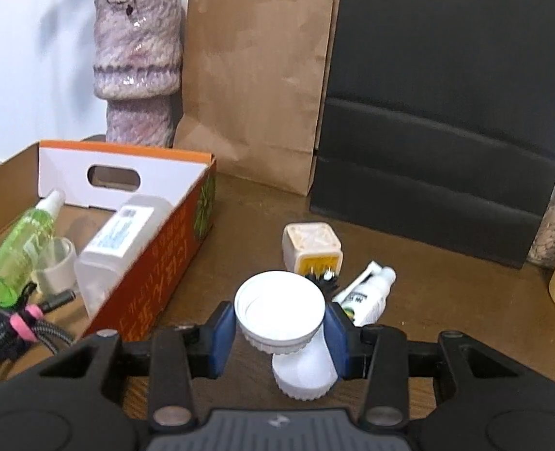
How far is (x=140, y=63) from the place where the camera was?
410 millimetres

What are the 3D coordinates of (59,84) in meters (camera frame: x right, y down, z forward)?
(-0.469, -0.303, 0.631)

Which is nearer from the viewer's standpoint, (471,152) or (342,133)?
(471,152)

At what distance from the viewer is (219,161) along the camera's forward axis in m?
0.464

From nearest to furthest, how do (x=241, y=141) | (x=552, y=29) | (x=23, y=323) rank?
1. (x=23, y=323)
2. (x=552, y=29)
3. (x=241, y=141)

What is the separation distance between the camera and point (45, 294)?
23.2 centimetres

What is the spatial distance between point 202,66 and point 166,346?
438mm

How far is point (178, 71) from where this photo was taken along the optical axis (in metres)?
0.464

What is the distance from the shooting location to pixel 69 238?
12.35 inches

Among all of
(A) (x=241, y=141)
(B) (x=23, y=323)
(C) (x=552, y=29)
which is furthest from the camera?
(A) (x=241, y=141)

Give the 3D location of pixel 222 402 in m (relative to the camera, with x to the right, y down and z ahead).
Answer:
(-0.033, 0.105, 0.194)

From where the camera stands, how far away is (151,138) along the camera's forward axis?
485 millimetres

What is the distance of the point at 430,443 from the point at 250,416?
0.102ft

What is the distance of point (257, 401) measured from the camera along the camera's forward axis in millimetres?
196

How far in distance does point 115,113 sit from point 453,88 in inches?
16.97

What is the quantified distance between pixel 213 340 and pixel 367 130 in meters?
0.298

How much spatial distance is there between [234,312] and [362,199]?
279mm

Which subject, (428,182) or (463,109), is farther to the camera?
(428,182)

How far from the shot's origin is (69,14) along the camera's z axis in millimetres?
545

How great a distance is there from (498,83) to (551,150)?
0.088 meters

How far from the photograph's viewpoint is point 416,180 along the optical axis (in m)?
0.346

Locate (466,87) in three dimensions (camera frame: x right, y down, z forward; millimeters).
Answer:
(180, -131, 292)

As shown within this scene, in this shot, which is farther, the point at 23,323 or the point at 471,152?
the point at 471,152
